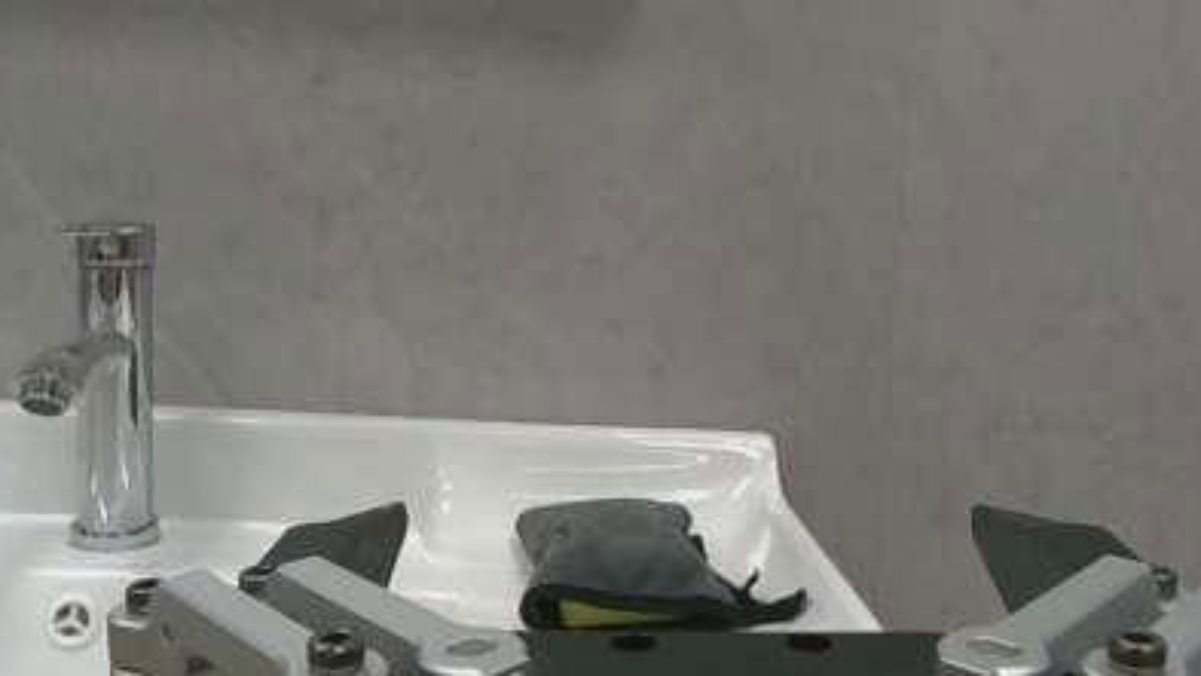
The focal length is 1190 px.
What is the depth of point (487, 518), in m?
0.725
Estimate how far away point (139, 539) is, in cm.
68.4
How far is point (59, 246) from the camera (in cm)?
74.4
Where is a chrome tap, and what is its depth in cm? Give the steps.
Position in the image: (108, 246)
Edge pixels: (83, 228), (86, 549)
Apparent span = √((86 − 83)² + (549 − 228)²) = 321 px
Actual span ≈ 18.8 cm
Distance = focal length × actual span / apparent span = 1190 × 18.8 / 321 = 69.7 cm
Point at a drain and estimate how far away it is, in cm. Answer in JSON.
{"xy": [74, 619], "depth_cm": 63.4}
